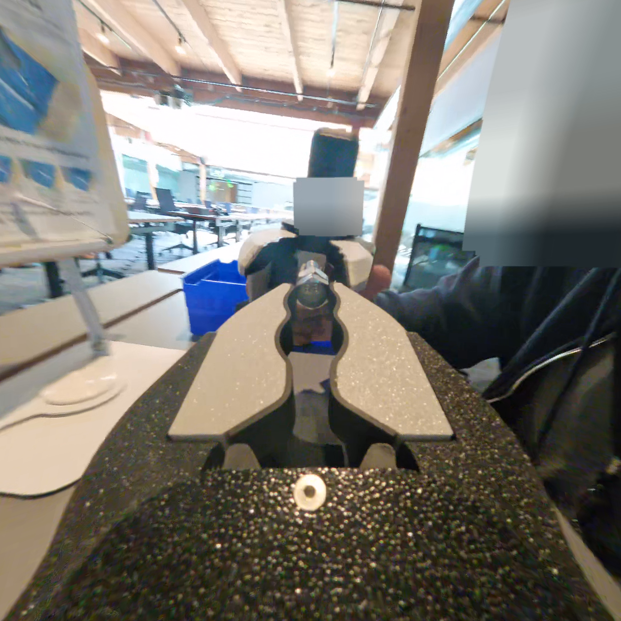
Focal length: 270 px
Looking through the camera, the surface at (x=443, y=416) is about 6.6 cm away.
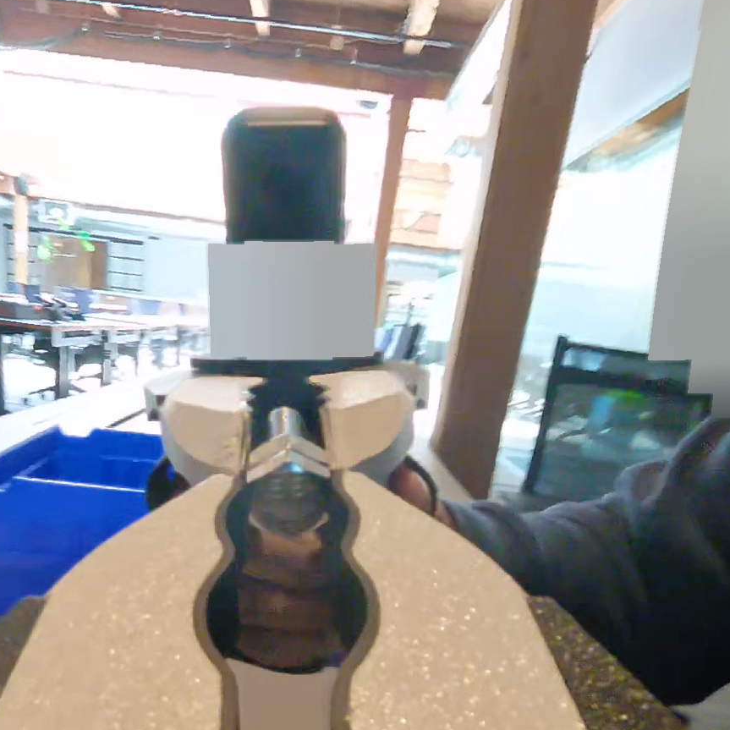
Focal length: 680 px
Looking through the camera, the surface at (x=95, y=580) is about 8.7 cm away.
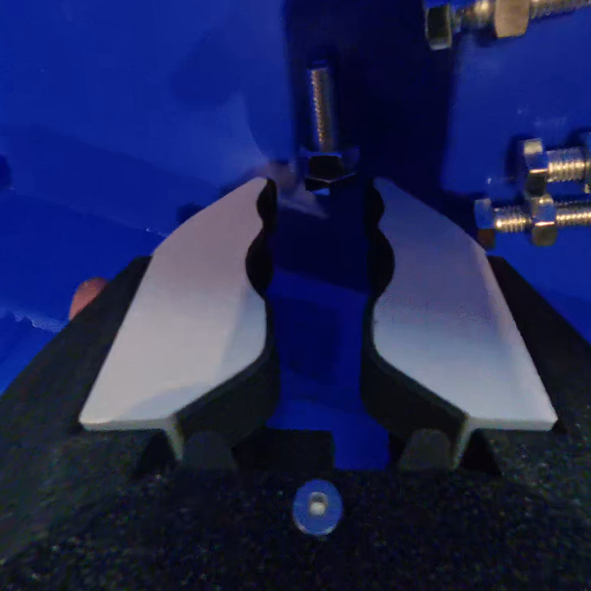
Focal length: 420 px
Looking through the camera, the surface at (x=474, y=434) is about 6.5 cm away.
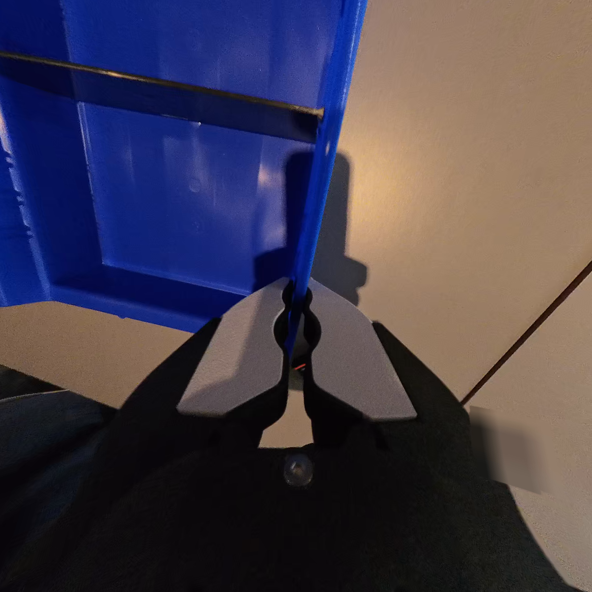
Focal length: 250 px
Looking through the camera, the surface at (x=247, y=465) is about 5.0 cm away.
